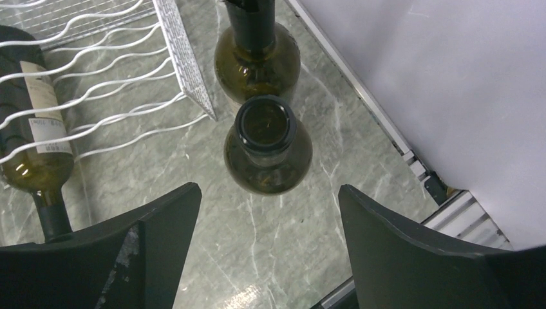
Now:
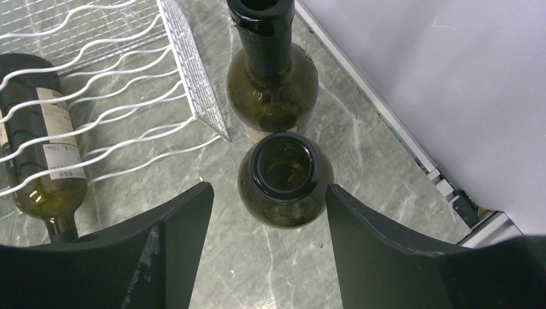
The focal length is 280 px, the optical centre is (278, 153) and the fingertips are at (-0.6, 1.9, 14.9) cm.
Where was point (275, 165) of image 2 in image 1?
[257, 124]
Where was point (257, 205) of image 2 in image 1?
[242, 173]
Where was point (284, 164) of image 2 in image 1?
[265, 123]
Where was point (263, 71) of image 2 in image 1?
[248, 47]
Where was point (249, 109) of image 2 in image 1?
[235, 85]
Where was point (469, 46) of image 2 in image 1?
[440, 33]
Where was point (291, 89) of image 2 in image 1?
[275, 65]
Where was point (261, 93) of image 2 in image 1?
[246, 68]
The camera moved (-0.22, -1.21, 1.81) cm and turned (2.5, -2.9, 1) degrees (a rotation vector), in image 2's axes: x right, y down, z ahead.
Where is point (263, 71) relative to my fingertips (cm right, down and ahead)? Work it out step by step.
Same point in image 1: (248, 47)
Lens distortion: small
With the camera's turn undone = (248, 47) rotated by (-2.5, 2.9, -1) degrees = (261, 62)
Parallax in y = 62 - 71 = -9 px, too small to triangulate
Depth ≈ 16.4 cm
Right of the camera = (x - centre x) * depth / focal length = (263 - 278) * 16.4 / 280 = -0.9 cm
Down from the camera = (y - centre y) * depth / focal length = (71 - 153) * 16.4 / 280 = -4.8 cm
From the fingertips = (right, down, depth) - fingertips = (-0.9, -4.8, 16.4) - (-0.6, 1.9, 14.9) = (-0.3, -6.7, 1.5) cm
Between the fingers? no
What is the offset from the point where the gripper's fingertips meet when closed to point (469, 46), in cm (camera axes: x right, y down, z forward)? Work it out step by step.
Same point in image 1: (440, 33)
Lens distortion: small
With the camera's turn undone = (440, 33) rotated by (-2.5, 2.9, -1) degrees = (454, 41)
Parallax in x = 454 - 469 = -15 px
Pixels from centre = 454 - 278 = 176 px
Depth = (focal length * move right - pixels from centre * move ahead) / parallax = (280 * (-0.22) - 176 * 1.81) / (-15) = (-61.6 - 318.56) / (-15) = -380.16 / (-15) = 25.3 cm
Right of the camera ≈ 17.5 cm
Down from the camera ≈ -9.8 cm
From the fingertips = (right, down, depth) - fingertips = (17.5, -9.8, 25.3) - (-0.6, 1.9, 14.9) = (18.1, -11.7, 10.4) cm
Between the fingers? no
